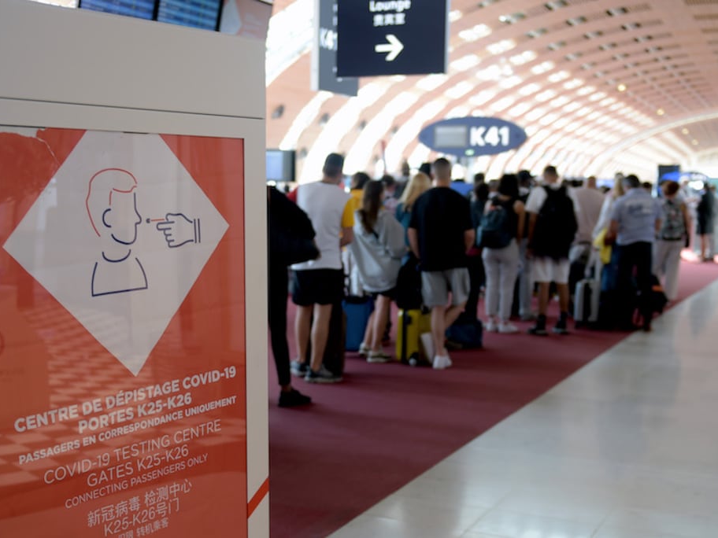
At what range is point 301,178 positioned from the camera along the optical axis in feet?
154

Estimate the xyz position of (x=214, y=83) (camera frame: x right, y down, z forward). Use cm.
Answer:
(-37, -48, 206)

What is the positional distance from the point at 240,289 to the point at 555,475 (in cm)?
269

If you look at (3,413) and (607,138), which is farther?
(607,138)

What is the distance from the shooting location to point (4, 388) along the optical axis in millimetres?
1684

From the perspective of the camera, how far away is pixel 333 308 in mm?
6049

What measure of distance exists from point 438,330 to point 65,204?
5.31 m

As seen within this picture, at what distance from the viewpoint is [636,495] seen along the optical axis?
3.98 meters

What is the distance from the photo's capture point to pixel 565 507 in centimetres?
382

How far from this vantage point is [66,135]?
1761 millimetres

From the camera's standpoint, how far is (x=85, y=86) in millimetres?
1789

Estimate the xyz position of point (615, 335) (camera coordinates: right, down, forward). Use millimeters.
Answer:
(2783, 722, 8784)

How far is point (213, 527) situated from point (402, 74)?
410cm

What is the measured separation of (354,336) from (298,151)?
128 ft

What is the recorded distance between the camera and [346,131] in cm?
4765

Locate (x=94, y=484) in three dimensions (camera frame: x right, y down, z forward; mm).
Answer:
(-622, 505, 1879)

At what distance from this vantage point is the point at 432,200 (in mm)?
6521

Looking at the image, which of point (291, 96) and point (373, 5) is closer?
point (373, 5)

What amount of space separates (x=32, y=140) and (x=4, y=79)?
0.13 meters

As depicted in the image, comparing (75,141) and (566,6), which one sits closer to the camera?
(75,141)

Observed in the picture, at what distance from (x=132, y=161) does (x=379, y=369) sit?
5128mm

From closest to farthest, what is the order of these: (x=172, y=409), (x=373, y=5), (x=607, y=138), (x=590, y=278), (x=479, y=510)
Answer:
(x=172, y=409), (x=479, y=510), (x=373, y=5), (x=590, y=278), (x=607, y=138)

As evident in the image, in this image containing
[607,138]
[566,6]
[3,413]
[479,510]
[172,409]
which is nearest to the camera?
[3,413]
